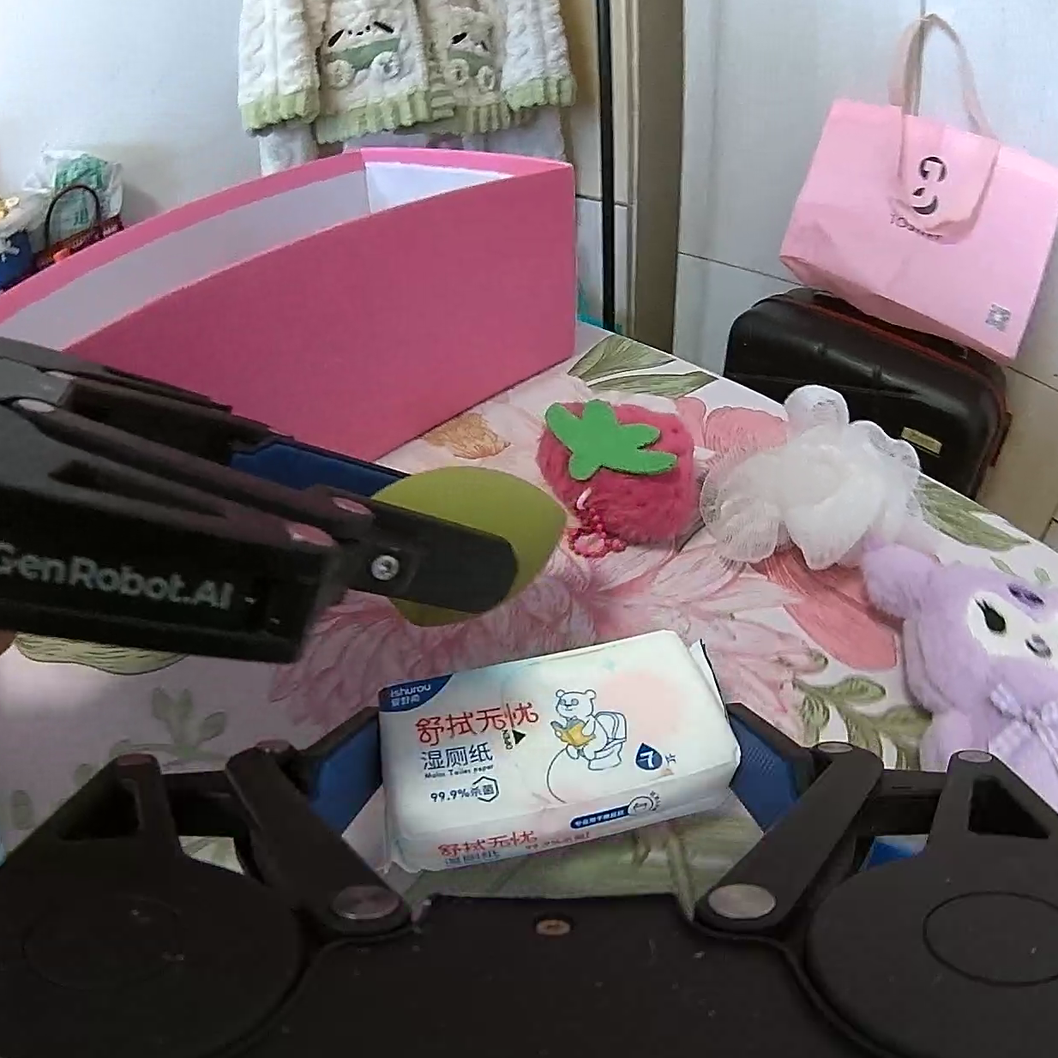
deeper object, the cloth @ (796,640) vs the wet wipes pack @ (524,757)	cloth
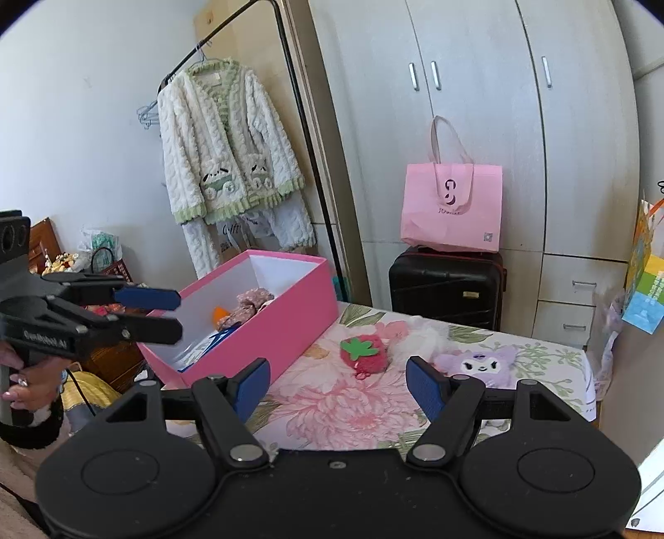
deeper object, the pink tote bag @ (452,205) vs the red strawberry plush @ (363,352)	pink tote bag
